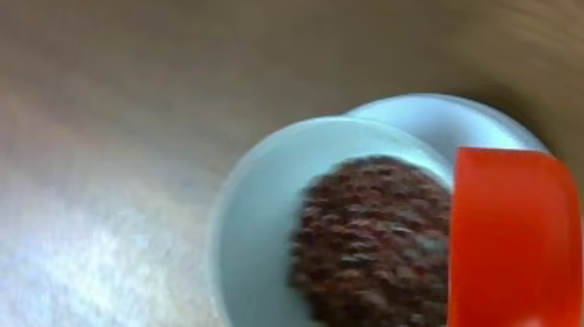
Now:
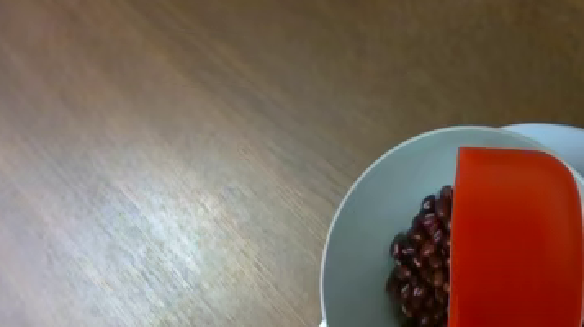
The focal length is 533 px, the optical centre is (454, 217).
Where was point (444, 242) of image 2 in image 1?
[337, 231]
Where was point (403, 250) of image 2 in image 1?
[296, 245]
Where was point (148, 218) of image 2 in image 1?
[42, 265]
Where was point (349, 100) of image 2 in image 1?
[217, 107]
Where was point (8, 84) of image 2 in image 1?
out of view
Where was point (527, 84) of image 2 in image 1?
[383, 59]
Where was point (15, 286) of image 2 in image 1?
out of view
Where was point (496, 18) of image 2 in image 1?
[340, 0]
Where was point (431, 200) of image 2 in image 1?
[309, 192]
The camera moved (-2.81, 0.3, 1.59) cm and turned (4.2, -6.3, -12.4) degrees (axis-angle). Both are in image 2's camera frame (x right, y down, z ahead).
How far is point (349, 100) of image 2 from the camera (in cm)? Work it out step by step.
Same point in image 1: (217, 107)
Lens distortion: small
Without the rotation = (217, 107) rotated by (-4.2, 6.3, 12.4) degrees = (310, 111)
Parallax in x = 310 - 349 = -39 px
Pixels from centre = 310 - 454 = -144 px
Depth = (focal length · move right - pixels from centre · move ahead) / parallax = (533 · (-2.81) - (-144) · 1.59) / (-39) = (-1497.73 - (-228.96)) / (-39) = -1268.77 / (-39) = 32.5 cm
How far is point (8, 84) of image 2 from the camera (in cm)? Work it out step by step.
Same point in image 1: out of view, so can't triangulate
Estimated depth ≈ 44.6 cm
